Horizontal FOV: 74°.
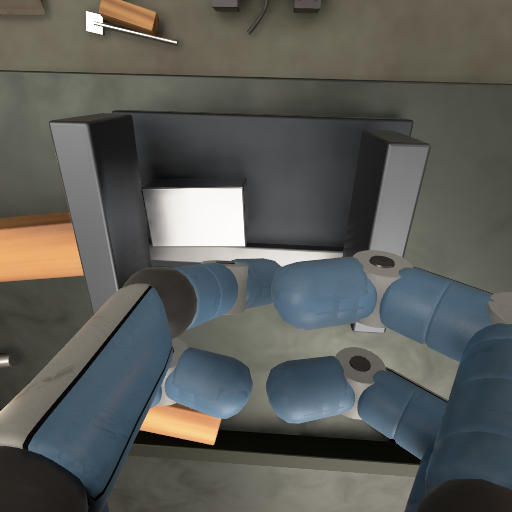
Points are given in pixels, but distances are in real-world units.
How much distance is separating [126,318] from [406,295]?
0.210 ft

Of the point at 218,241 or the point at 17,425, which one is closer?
the point at 17,425

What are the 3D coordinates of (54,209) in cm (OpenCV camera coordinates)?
(-18.4, -4.2, 30.8)

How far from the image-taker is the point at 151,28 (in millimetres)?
933

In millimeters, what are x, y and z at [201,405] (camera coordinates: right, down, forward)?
(-17, 45, 102)

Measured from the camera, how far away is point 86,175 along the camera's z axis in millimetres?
185

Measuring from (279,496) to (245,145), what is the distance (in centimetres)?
49.2

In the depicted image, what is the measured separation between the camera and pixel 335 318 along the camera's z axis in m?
0.087

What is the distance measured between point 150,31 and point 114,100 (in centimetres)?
86.4

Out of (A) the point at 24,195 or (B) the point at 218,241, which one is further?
(A) the point at 24,195

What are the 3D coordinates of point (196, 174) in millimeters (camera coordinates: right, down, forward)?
(-47, -64, 265)

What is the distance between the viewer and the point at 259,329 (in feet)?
1.167

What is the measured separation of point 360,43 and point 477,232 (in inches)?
35.08

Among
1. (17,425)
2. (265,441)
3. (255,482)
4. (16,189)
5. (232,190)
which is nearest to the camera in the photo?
(17,425)

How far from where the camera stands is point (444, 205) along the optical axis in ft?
0.937

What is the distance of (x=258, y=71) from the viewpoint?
100.6 cm

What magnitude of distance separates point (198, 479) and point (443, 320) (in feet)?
1.709

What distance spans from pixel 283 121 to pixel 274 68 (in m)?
0.884

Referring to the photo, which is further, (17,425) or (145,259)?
(145,259)

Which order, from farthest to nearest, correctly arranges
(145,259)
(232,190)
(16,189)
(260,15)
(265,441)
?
(260,15), (265,441), (16,189), (145,259), (232,190)

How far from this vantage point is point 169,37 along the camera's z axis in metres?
0.980

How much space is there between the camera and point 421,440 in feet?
0.298

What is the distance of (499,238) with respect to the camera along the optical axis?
296mm
